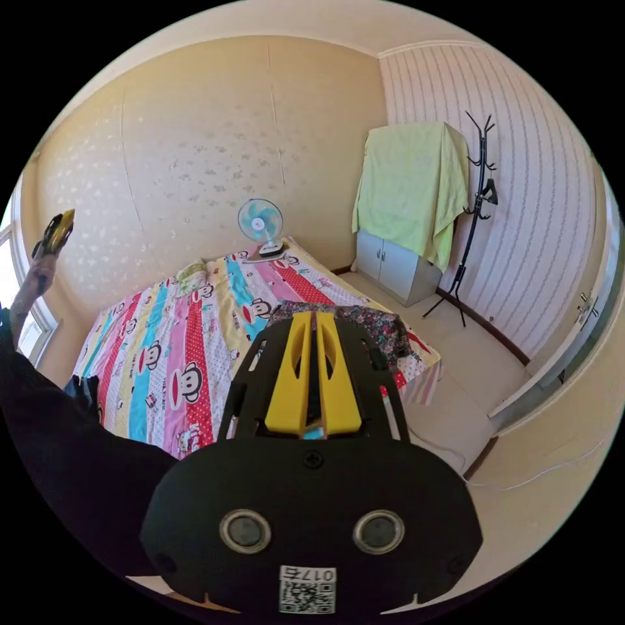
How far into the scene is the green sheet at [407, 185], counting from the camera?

Around 106.9 centimeters

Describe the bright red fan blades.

The fan blades are blue, not red.

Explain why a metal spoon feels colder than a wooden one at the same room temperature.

Metal conducts heat away from your hand faster than wood does.

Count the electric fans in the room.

One fan.

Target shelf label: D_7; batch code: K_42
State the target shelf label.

D_7

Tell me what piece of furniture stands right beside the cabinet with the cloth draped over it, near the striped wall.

A black coat stand is next to the cabinet.

